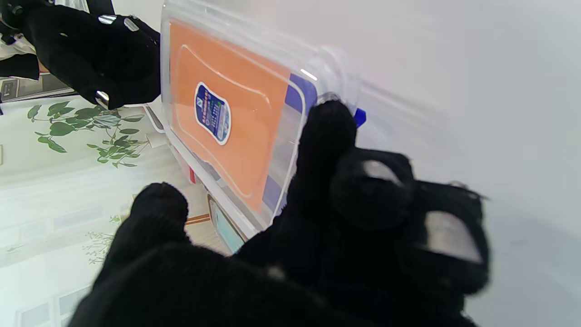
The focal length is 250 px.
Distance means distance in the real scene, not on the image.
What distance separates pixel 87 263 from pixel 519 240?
2.467 feet

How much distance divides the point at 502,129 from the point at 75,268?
2.528ft

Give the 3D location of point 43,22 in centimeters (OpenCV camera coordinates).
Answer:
(-21.3, -11.9, 20.7)

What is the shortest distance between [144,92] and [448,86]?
26.2 cm

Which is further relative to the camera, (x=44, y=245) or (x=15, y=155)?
(x=15, y=155)

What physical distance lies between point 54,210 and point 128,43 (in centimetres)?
66.4

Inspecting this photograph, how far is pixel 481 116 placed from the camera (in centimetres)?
13.9

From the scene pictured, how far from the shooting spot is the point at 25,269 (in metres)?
0.524

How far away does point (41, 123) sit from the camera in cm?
85.5

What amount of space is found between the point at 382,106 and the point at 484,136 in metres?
0.065

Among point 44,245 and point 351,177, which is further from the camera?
point 44,245

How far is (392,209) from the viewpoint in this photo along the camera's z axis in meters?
0.062

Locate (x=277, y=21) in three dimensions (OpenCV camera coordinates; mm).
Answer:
(-13, -134, 237)

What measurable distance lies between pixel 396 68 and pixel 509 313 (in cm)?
18.1

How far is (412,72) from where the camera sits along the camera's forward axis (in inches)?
6.28

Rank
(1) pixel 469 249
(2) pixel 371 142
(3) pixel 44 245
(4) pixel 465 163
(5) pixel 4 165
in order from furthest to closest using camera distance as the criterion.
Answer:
(5) pixel 4 165
(3) pixel 44 245
(2) pixel 371 142
(4) pixel 465 163
(1) pixel 469 249

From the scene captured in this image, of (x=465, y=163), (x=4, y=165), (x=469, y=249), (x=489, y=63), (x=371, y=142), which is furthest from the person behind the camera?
(x=4, y=165)

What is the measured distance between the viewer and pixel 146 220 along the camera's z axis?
77mm

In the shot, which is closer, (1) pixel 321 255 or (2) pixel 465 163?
(1) pixel 321 255

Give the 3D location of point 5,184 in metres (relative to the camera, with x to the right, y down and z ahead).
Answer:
(-0.793, 0.066, 0.673)

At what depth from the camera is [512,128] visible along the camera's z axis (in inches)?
5.13

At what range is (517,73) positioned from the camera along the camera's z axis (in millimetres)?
121

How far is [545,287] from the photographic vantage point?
0.463 ft
